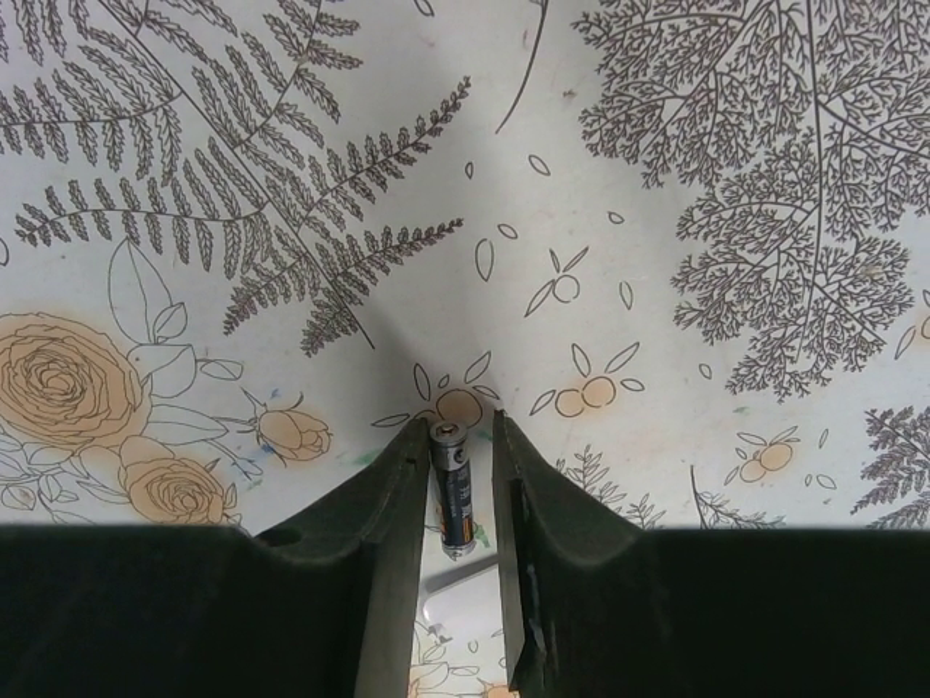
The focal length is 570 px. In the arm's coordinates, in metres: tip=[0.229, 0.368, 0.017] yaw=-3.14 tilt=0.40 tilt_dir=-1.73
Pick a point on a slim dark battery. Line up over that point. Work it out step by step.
Slim dark battery: pixel (446, 435)
Where the gripper would land: (459, 425)
Error right in the image ≈ -0.003 m
Error up in the image ≈ -0.002 m
Image right, in the arm's axes = (cos(yaw), sin(yaw)) = (cos(-3.14), sin(-3.14)) = (-1.000, -0.002)
Image up, in the arm's axes = (-sin(yaw), cos(yaw)) = (0.002, -1.000)
Move = error right * image right + error up * image up = -0.003 * (-1.000, -0.002) + (-0.002) * (0.002, -1.000) = (0.003, 0.002) m
New position = tip + move = (0.229, 0.368) + (0.003, 0.002) = (0.232, 0.370) m
Distance to move = sqrt(0.003^2 + 0.002^2) = 0.004 m
Lined up to begin with (within 0.02 m)? 0.004 < 0.02, so yes
